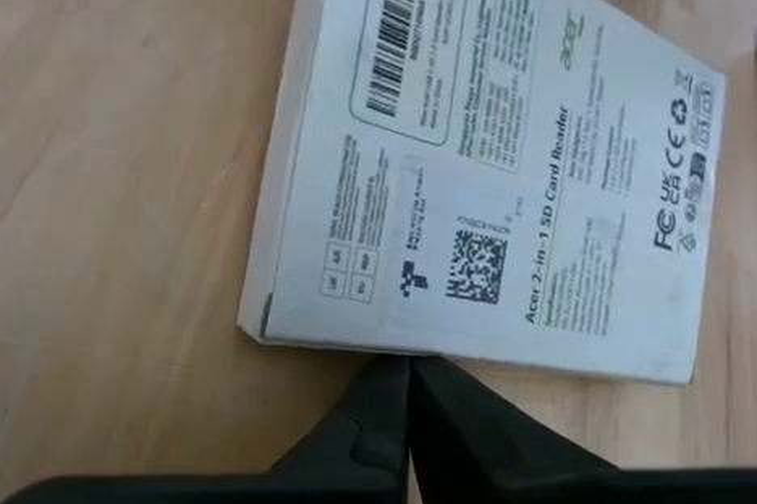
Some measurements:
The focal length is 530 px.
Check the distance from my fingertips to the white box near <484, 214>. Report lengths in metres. 0.034 m
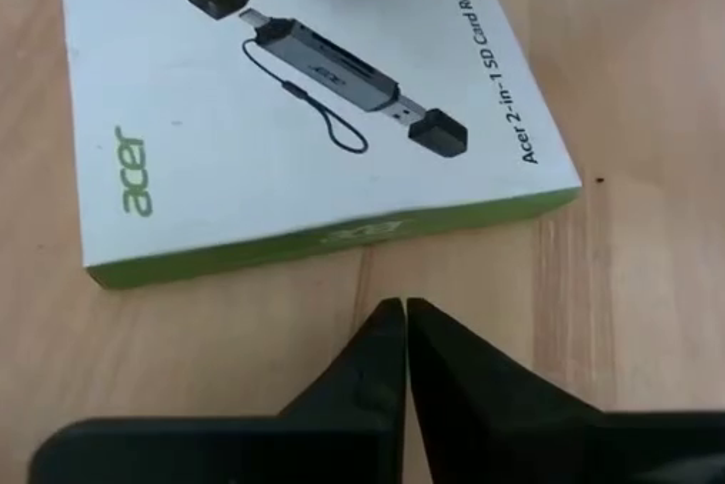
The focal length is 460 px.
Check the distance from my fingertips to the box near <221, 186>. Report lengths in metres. 0.050 m
